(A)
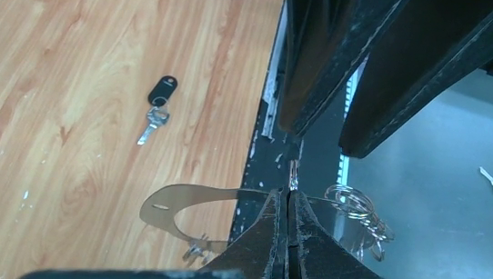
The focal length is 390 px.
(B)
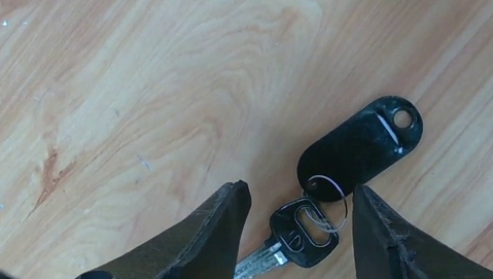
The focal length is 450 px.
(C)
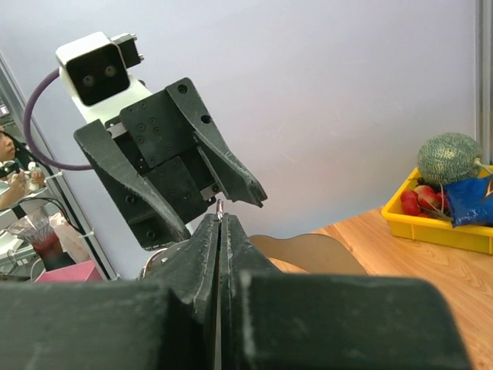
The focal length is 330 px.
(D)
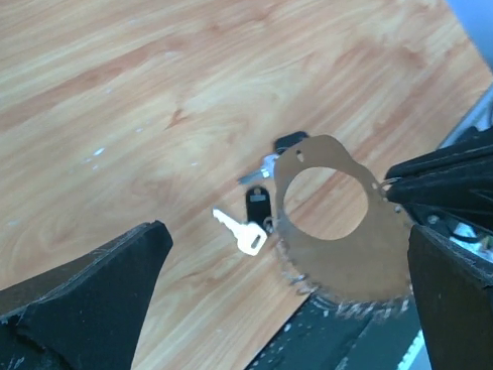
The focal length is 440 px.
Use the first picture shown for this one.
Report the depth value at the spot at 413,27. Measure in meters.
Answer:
around 0.136 m
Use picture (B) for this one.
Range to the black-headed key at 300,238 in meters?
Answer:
around 0.160 m
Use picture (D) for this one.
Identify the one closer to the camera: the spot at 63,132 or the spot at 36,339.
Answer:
the spot at 36,339
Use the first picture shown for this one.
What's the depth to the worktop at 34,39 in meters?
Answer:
around 0.498 m
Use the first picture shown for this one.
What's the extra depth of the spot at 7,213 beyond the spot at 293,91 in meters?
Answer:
around 0.275 m
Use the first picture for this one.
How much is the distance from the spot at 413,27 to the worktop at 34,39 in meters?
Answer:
around 0.482 m
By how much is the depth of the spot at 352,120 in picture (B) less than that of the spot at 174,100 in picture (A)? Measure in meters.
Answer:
0.347 m
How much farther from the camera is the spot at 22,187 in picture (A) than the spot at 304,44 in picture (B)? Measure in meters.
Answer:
0.264 m
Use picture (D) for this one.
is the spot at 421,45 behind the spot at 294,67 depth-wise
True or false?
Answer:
true
